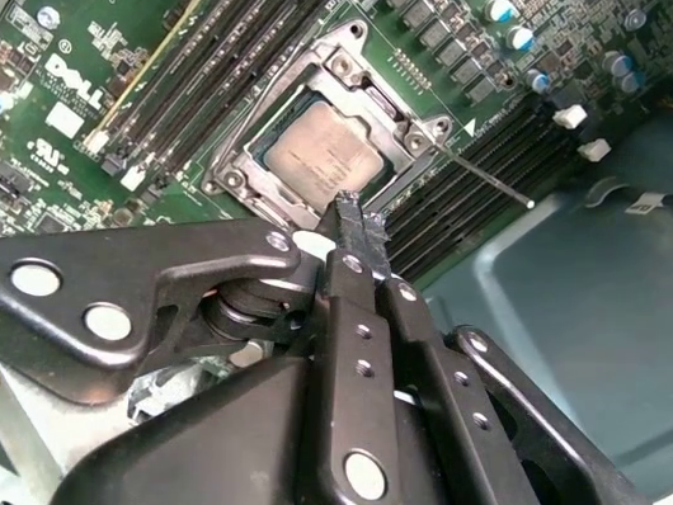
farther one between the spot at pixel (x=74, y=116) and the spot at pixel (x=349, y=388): The spot at pixel (x=74, y=116).
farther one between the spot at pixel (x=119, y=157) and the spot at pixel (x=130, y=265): The spot at pixel (x=119, y=157).
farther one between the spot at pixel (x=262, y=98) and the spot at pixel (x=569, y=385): The spot at pixel (x=262, y=98).
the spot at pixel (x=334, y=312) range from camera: 4 in.
